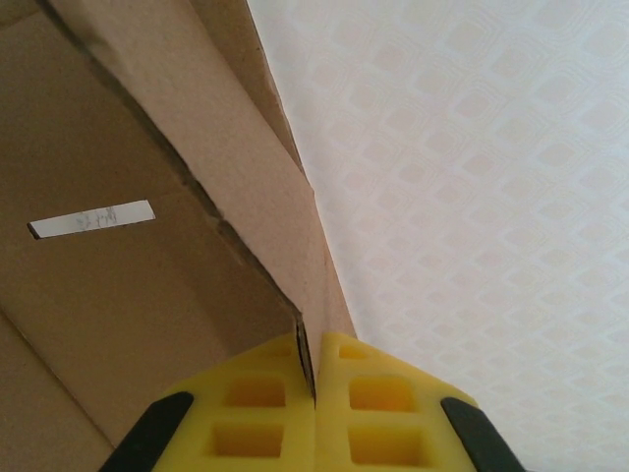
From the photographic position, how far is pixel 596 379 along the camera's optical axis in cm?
51.8

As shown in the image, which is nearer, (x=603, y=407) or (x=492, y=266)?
(x=492, y=266)

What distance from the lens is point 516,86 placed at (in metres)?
0.355

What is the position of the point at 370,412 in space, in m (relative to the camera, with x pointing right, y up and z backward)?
(0.009, -0.028, -0.061)

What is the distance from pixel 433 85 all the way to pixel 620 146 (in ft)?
0.591

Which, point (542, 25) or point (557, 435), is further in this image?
point (557, 435)

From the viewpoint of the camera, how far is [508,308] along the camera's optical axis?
1.643ft

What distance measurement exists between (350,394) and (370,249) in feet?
1.514

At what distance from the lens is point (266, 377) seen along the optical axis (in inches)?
2.79

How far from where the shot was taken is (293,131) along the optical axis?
0.462 metres

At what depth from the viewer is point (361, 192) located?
1.570 ft

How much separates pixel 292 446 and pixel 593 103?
0.413 m

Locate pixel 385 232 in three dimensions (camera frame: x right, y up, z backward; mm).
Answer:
(94, 2, -500)

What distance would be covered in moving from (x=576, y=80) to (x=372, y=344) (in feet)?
1.496

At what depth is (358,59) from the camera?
1.282 feet

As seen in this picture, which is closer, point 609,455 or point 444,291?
point 444,291

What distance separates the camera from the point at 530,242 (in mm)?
438
